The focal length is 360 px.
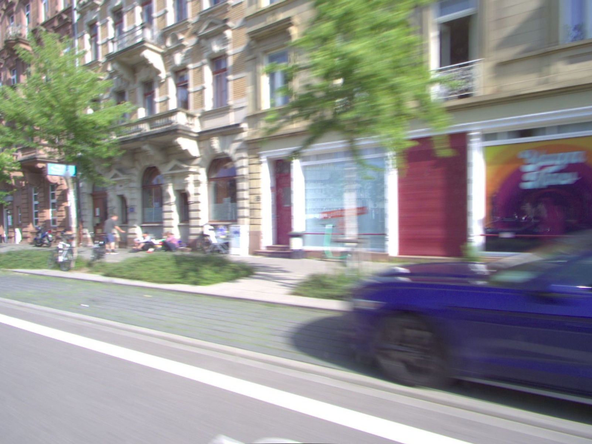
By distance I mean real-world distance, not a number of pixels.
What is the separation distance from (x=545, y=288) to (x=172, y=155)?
1581 centimetres

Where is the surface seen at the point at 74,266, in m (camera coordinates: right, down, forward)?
(-7.21, 1.39, 11.66)

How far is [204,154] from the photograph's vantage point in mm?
15265

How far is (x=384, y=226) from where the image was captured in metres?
11.6

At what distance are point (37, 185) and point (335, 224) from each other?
21.9 m

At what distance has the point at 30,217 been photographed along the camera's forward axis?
24065 millimetres

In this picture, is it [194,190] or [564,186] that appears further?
[194,190]

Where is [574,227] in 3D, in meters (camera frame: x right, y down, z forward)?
(6.85, 0.13, 9.05)

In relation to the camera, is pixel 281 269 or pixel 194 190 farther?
pixel 194 190

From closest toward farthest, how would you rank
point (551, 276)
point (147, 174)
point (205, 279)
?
1. point (551, 276)
2. point (205, 279)
3. point (147, 174)

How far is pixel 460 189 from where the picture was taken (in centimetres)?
1032

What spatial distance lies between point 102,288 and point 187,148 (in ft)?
25.8

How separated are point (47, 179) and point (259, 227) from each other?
17202 millimetres

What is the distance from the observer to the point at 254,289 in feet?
24.7

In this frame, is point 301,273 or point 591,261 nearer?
point 591,261

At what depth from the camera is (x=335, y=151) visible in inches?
487

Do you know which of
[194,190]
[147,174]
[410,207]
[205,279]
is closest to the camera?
[205,279]

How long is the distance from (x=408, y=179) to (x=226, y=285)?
20.8 feet

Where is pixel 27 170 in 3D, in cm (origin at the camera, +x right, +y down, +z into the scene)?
(-1670, -307, 2235)

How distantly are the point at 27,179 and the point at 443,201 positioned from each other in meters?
26.0

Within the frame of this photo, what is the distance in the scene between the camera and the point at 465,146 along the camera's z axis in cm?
1024

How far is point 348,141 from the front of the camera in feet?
22.5

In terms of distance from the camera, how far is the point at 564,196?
9193 millimetres
